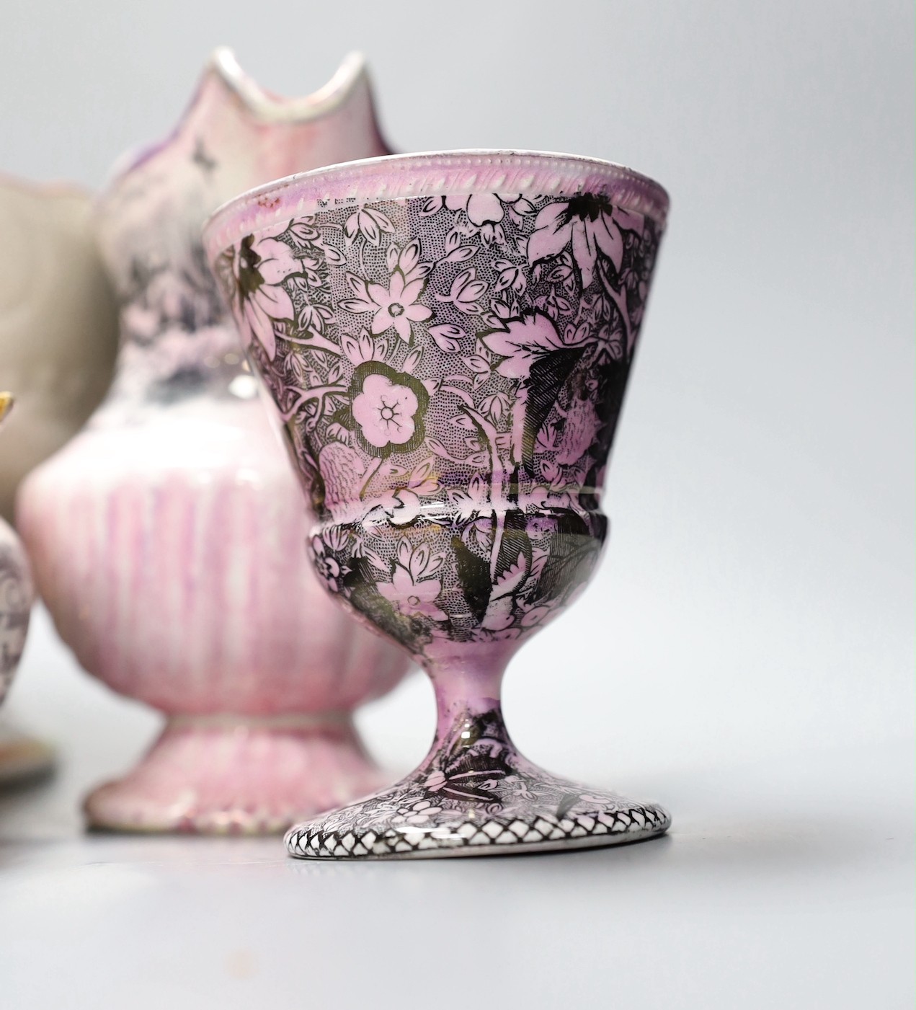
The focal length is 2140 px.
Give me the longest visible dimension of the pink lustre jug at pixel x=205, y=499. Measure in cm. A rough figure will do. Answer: ~16 centimeters
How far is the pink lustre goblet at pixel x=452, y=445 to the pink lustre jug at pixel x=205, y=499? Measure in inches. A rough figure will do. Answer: ~4 inches
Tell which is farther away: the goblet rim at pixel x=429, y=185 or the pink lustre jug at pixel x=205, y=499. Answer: The pink lustre jug
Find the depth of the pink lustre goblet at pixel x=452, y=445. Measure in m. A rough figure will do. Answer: ~0.37 meters
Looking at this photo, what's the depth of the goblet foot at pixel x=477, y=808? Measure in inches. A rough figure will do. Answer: ~14 inches
